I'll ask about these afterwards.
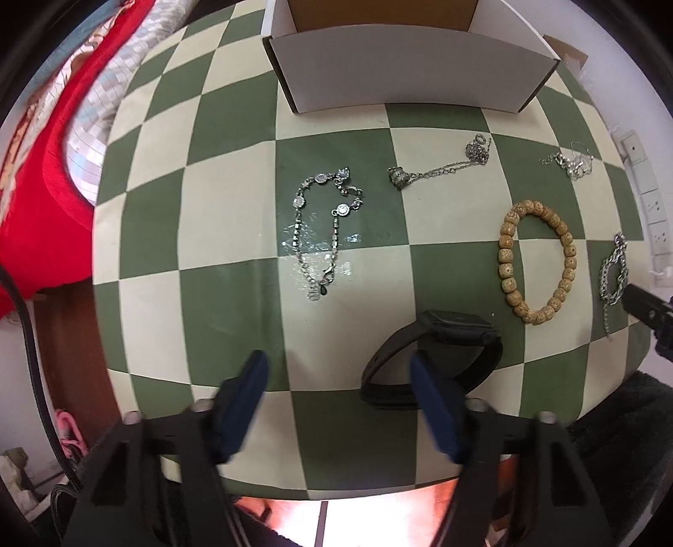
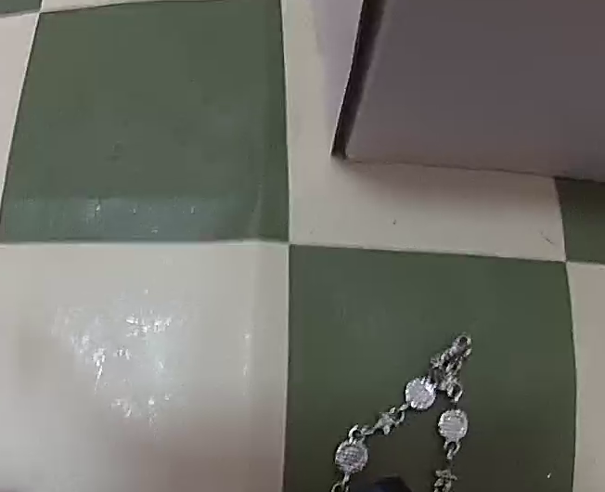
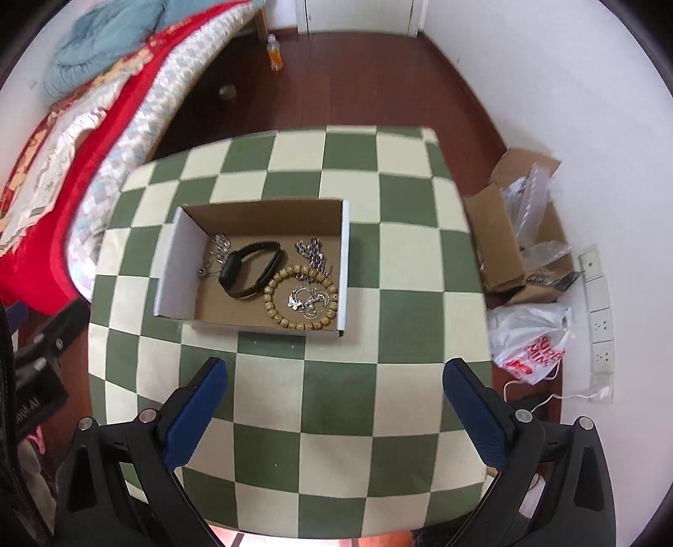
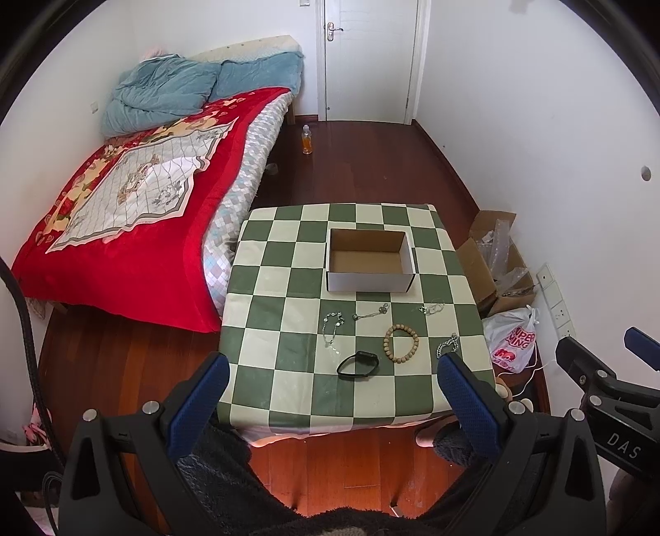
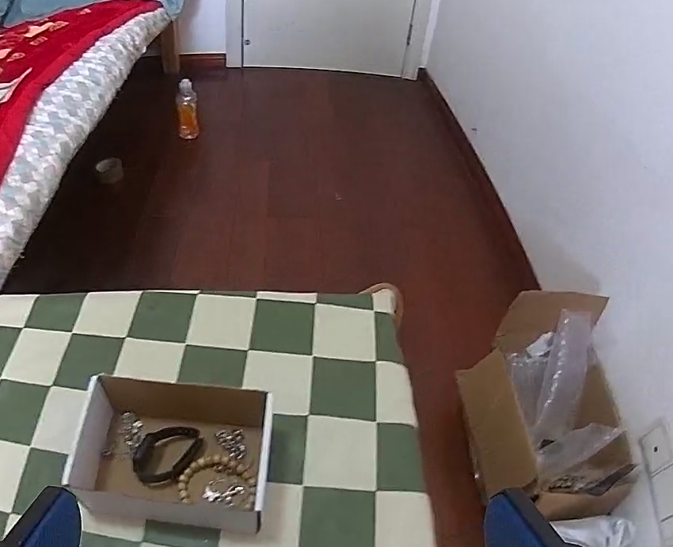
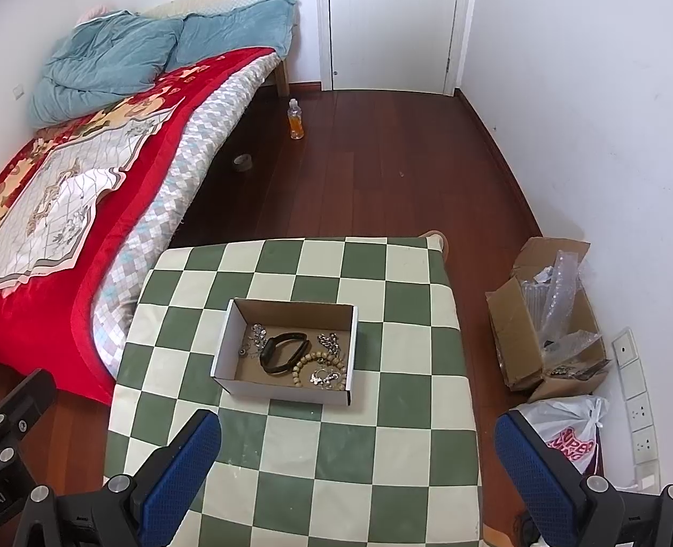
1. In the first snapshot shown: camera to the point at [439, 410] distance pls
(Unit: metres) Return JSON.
{"estimate_m": 0.078}
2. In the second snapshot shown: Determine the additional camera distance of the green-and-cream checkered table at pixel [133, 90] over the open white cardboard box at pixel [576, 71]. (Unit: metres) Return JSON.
{"estimate_m": 0.041}
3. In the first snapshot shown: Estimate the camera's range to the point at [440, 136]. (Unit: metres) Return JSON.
{"estimate_m": 0.135}
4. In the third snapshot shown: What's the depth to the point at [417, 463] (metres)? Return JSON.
{"estimate_m": 0.219}
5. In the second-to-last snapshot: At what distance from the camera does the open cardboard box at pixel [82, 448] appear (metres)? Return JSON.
{"estimate_m": 0.373}
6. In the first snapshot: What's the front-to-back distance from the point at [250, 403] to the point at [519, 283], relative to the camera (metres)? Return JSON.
{"estimate_m": 0.038}
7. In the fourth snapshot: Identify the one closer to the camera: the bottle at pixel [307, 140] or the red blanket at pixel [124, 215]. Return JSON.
{"estimate": "red blanket"}
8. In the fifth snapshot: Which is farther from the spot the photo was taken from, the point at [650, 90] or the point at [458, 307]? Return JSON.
{"estimate": "point at [458, 307]"}
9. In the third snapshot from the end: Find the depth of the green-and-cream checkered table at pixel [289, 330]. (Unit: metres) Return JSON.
{"estimate_m": 0.479}
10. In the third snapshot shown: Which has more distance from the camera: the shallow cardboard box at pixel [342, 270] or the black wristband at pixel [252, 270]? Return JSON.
{"estimate": "black wristband"}
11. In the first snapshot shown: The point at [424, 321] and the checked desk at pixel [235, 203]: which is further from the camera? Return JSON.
{"estimate": "checked desk at pixel [235, 203]"}
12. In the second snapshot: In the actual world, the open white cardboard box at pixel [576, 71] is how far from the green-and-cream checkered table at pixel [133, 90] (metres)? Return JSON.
{"estimate_m": 0.107}
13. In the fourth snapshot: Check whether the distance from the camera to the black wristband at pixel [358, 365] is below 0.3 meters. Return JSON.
{"estimate": false}
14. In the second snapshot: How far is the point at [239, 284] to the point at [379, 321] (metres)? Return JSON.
{"estimate_m": 0.032}
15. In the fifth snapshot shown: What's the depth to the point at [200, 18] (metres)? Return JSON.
{"estimate_m": 1.951}
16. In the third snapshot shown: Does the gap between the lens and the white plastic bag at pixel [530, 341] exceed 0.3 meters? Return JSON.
{"estimate": true}
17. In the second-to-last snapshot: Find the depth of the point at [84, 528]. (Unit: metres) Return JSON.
{"estimate_m": 0.366}
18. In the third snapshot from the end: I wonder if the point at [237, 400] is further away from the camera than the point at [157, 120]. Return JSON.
{"estimate": false}
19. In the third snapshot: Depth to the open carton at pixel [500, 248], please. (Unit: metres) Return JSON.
{"estimate_m": 0.577}
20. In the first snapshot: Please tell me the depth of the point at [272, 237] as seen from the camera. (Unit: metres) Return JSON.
{"estimate_m": 0.142}
